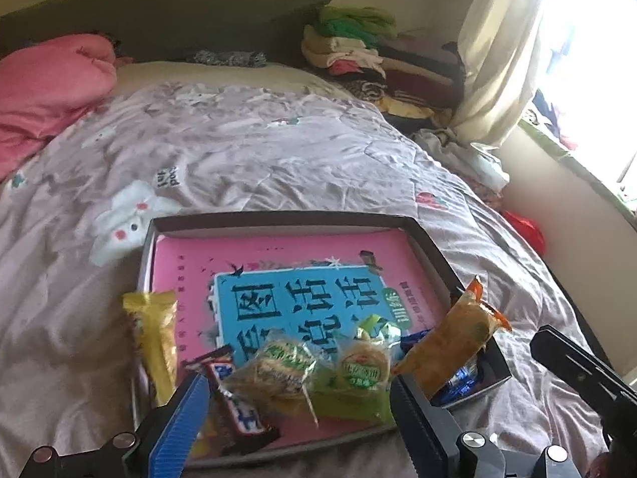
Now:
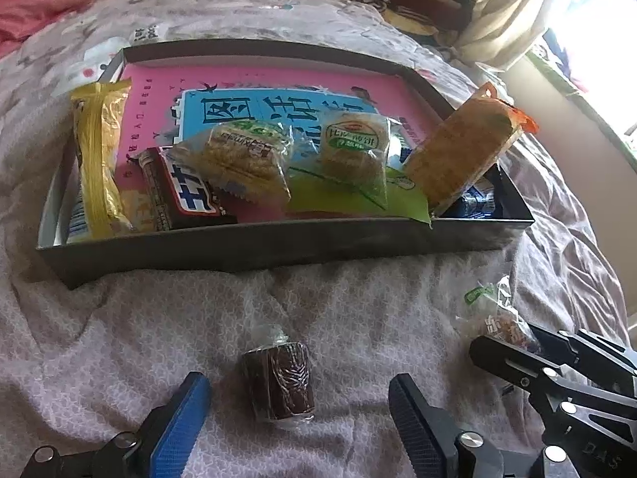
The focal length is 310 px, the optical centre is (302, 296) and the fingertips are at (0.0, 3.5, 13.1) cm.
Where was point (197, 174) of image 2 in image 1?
[247, 396]
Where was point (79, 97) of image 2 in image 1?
[133, 310]
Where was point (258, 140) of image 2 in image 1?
[291, 376]
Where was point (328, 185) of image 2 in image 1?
[344, 404]
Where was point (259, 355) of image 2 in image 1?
out of view
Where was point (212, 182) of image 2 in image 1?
[258, 402]
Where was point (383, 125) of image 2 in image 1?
[384, 353]
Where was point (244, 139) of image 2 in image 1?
[281, 376]
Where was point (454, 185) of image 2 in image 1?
[439, 383]
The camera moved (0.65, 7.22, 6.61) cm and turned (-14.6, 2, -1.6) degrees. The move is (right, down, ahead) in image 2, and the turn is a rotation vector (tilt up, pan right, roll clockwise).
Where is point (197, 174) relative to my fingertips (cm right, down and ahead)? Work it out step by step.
Match in image 1: (247, 396)
Lens distortion: too large to triangulate
Depth by eye ≈ 13.4 cm
Right of the camera ≈ -5.0 cm
Down from the camera ≈ -5.8 cm
Offset = (right, down, depth) - fingertips = (-5.0, -5.8, 13.4) - (0.0, 3.5, 13.1) = (-5.0, -9.3, 0.3) cm
Is that point where the fingertips would close? no
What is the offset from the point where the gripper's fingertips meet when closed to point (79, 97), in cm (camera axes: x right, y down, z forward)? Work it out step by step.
Match in image 1: (133, 310)
Lens distortion: too large to triangulate
Depth by eye ≈ 11.5 cm
Right of the camera ≈ -12.8 cm
Down from the camera ≈ -11.5 cm
Offset = (right, down, depth) - fingertips = (-12.8, -11.5, 11.5) - (0.0, 3.5, 13.1) = (-12.8, -15.0, -1.6) cm
Is that point where the fingertips would close? no
